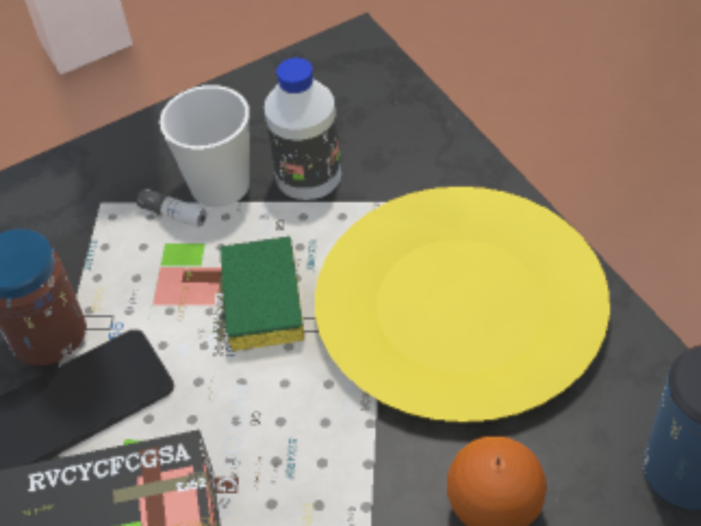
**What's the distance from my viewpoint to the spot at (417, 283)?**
37.0 in

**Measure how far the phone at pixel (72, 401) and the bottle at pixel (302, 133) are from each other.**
11.6 in

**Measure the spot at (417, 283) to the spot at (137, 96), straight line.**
62.9 in

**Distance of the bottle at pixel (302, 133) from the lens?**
37.3 in

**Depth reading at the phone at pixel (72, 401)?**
34.7 in

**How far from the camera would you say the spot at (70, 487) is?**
30.5 in

